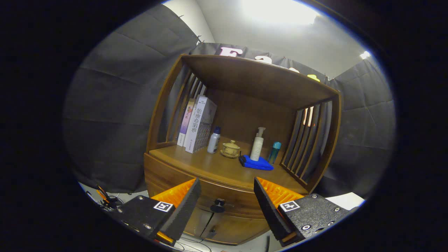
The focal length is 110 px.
The range from the camera to the point at <180, 162> is 323 millimeters.
The actual distance between the point at <177, 196> and the point at <239, 76> is close to 434 millimeters.
The camera is separated from the point at <197, 92> by 512 millimeters.
